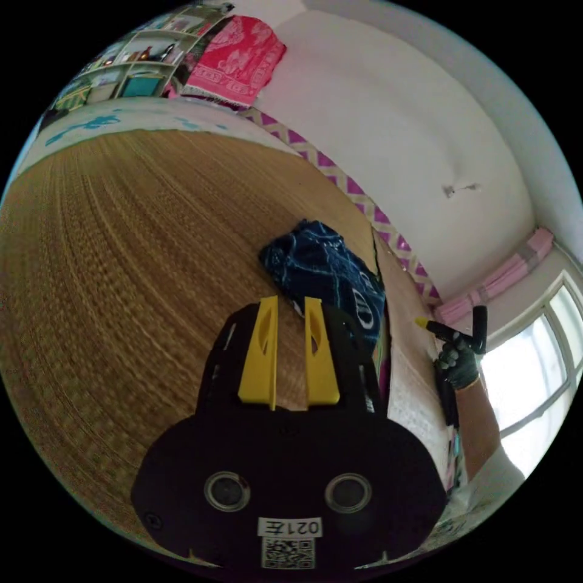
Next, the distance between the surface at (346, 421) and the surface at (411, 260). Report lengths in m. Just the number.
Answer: 2.10
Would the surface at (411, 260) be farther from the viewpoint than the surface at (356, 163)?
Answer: yes
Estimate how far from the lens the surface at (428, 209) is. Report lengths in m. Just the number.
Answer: 1.25
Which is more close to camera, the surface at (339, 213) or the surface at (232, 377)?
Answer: surface at (232, 377)
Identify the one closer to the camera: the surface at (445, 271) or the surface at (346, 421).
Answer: surface at (346, 421)
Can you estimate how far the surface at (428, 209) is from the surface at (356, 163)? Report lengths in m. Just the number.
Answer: 0.84
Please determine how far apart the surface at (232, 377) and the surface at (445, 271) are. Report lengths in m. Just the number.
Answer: 2.35
